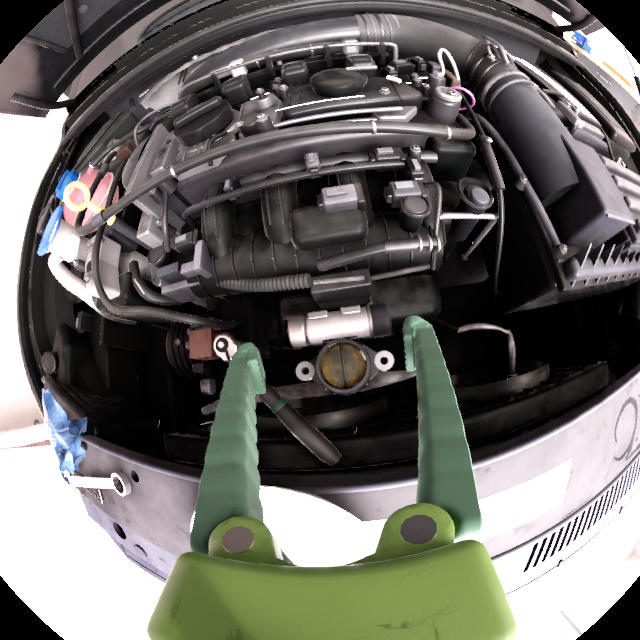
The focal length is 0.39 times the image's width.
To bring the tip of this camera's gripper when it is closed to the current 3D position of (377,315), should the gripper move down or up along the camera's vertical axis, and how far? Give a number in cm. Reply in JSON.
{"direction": "up", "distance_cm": 3.3}

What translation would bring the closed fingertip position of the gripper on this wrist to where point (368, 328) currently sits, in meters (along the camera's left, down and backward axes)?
(-0.040, -0.020, -0.029)

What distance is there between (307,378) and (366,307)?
0.11 meters

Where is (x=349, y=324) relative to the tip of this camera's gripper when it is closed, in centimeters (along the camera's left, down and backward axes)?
(-2.0, -2.4, -3.0)

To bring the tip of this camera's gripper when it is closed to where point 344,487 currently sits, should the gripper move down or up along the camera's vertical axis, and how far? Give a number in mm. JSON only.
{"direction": "down", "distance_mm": 87}

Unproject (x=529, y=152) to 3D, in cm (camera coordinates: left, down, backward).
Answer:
(-24.4, -19.5, -16.4)

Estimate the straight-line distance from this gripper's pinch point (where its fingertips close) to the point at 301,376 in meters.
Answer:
0.08

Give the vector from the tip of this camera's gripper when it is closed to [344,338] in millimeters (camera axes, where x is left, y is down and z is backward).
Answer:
(-15, -9, -31)

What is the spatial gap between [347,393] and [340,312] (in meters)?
0.09

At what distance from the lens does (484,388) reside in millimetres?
303

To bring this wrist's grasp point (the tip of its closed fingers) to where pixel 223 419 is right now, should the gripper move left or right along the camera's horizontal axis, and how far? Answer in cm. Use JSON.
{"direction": "left", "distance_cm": 6.1}

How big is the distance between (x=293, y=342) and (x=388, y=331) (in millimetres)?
105

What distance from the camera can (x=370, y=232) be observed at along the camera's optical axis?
0.24 meters

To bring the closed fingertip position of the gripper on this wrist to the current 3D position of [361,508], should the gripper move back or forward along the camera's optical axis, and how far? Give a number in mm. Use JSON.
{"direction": "back", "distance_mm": 94}

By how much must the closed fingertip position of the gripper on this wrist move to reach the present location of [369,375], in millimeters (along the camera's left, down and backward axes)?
(-41, 30, -19)

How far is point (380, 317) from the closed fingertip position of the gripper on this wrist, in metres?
0.07

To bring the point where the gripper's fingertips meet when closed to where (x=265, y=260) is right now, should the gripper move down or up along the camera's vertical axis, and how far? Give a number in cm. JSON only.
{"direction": "up", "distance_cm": 9.2}

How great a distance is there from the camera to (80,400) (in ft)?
0.89

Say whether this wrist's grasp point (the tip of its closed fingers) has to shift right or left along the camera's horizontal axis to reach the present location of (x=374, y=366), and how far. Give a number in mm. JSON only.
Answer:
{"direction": "right", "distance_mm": 52}

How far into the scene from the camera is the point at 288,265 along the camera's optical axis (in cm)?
25.3
